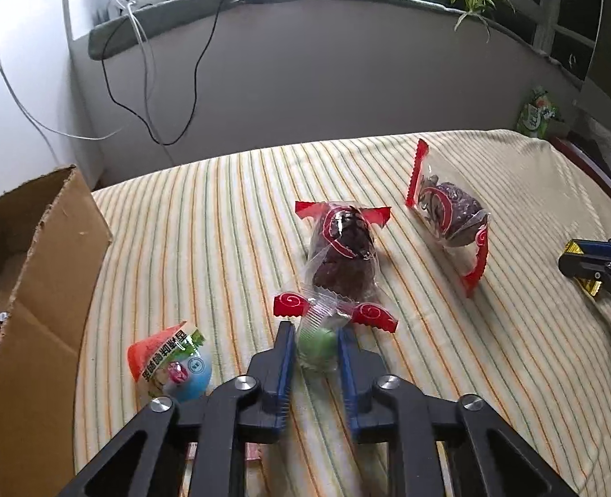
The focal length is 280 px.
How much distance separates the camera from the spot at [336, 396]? 10.7 cm
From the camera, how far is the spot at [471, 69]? 50.0 cm
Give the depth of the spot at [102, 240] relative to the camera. 15.6 cm
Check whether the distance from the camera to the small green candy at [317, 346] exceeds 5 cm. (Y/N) Y
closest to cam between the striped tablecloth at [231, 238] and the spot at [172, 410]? the spot at [172, 410]
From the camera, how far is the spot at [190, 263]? 15.3 cm
